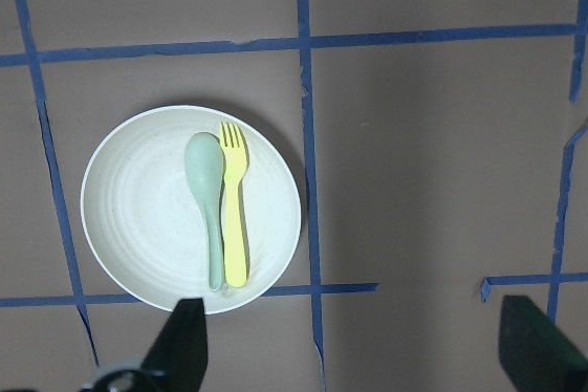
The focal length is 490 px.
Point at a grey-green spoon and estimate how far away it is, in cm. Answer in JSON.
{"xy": [204, 160], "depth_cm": 44.1}
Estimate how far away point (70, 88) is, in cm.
43.9
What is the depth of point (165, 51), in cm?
43.1
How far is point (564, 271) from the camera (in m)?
0.488
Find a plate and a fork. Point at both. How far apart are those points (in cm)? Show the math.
Plate: at (144, 224), depth ≈ 47.6 cm
Fork: at (232, 143), depth ≈ 44.2 cm
Difference in the image plane ≈ 11.9 cm
Depth difference = 47.6 - 44.2 = 3.4 cm
Distance = √(difference in the image plane² + depth difference²) = √(11.9² + 3.4²) = 12.4 cm
